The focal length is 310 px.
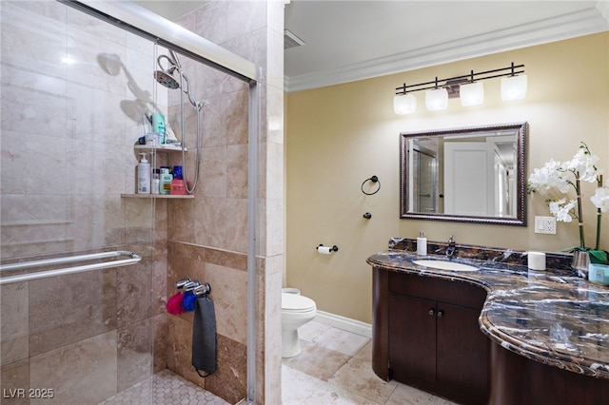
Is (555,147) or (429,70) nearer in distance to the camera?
(555,147)

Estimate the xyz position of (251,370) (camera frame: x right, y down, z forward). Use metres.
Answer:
(-0.28, 0.88, 1.65)

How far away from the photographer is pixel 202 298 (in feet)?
6.01

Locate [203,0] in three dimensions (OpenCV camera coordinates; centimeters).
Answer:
(-60, -119, 186)

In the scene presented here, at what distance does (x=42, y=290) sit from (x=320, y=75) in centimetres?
265

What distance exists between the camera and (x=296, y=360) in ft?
7.97

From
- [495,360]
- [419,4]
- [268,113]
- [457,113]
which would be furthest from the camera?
[457,113]

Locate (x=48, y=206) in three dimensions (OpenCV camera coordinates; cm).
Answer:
(-122, 2, 150)

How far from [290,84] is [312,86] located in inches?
10.2

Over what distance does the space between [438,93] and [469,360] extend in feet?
6.03

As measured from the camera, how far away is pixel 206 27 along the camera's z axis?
6.21 feet

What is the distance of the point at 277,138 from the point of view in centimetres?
167

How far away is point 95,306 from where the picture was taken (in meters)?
1.67

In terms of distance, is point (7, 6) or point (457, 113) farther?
point (457, 113)

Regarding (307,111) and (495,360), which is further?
(307,111)

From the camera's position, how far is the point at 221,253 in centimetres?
179

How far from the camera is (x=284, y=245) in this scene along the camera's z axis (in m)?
3.36

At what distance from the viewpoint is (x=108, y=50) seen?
5.30 ft

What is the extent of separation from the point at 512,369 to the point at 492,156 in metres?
1.58

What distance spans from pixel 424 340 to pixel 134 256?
6.05 feet

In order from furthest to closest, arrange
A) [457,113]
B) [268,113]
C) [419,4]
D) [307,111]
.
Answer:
[307,111]
[457,113]
[419,4]
[268,113]

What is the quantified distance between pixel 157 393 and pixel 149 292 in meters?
0.60

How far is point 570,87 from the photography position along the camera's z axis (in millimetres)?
2029
